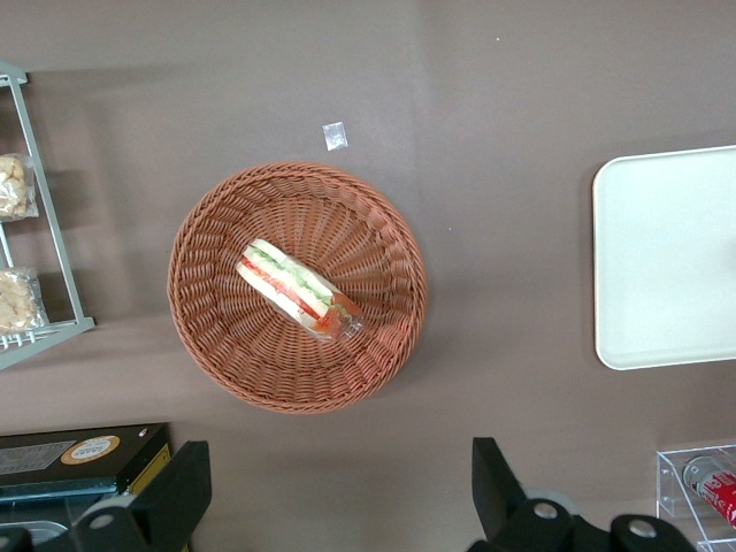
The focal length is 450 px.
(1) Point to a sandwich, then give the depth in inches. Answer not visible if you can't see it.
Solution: x=297, y=291, 18 inches
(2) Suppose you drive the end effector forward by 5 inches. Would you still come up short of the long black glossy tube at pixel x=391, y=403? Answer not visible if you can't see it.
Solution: not visible
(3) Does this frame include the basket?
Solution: yes
